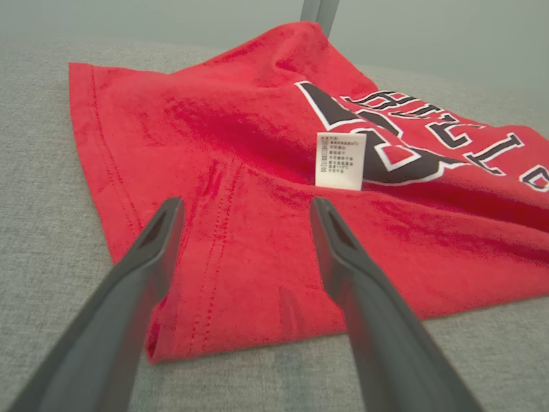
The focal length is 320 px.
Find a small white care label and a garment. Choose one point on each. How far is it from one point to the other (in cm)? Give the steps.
Small white care label: at (342, 146), depth ≈ 17.2 cm
Garment: at (496, 220), depth ≈ 16.7 cm
Offset across the image ≈ 9.3 cm
Depth offset = 17.2 - 16.7 = 0.5 cm
Straight-line distance = √(offset across the image² + depth offset²) = √(9.3² + 0.5²) = 9.3 cm
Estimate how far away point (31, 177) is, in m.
0.17
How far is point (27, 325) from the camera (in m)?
0.12
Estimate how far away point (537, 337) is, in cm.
14.1
